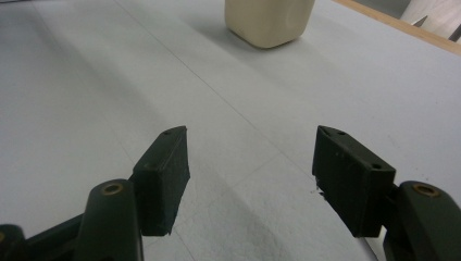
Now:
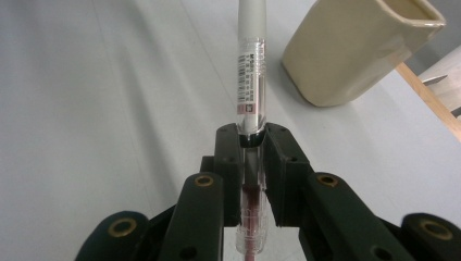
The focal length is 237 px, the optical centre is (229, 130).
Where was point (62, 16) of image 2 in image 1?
[24, 48]
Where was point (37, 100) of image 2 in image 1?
[13, 107]
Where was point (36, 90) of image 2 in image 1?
[11, 101]
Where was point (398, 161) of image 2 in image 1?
[363, 70]
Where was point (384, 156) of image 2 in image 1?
[347, 69]
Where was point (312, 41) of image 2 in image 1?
out of view
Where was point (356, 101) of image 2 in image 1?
[306, 35]
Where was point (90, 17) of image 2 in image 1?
[49, 42]
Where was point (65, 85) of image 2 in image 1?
[36, 91]
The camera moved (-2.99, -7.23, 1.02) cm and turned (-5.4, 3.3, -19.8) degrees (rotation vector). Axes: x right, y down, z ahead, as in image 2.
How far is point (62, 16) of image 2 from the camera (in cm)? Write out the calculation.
Same point in image 1: (24, 48)
Lens distortion: small
Without the rotation = (24, 48) rotated by (5.4, -3.3, 19.8) degrees = (36, -58)
Disparity in y = -58 - 16 = -74 px
Pixels from centre = -58 - 130 = -188 px
Depth = (focal length × move down - pixels from centre × move ahead) / disparity = (237 × (-7.23) - (-188) × 1.02) / (-74) = (-1713.51 - (-191.76)) / (-74) = -1521.75 / (-74) = 20.6 cm
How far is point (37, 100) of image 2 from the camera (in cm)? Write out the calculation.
Same point in image 1: (13, 107)
Lens distortion: small
Without the rotation = (13, 107) rotated by (5.4, -3.3, 19.8) degrees = (7, 2)
Disparity in y = 2 - 100 = -98 px
Pixels from centre = 2 - 130 = -128 px
Depth = (focal length × move down - pixels from centre × move ahead) / disparity = (237 × (-7.23) - (-128) × 1.02) / (-98) = (-1713.51 - (-130.56)) / (-98) = -1582.95 / (-98) = 16.2 cm
